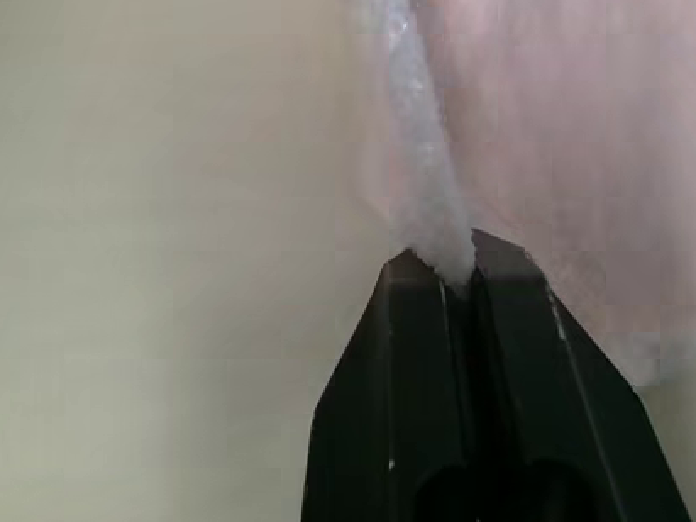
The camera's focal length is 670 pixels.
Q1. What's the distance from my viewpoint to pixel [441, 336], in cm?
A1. Roughly 6.9 cm.

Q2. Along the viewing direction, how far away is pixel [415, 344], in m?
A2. Roughly 0.068 m.

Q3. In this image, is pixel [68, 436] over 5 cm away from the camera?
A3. Yes.

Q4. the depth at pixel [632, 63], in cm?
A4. Roughly 14.3 cm.

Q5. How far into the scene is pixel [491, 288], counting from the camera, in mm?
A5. Roughly 72 mm.

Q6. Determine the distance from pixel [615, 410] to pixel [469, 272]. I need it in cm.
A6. Roughly 2.2 cm.

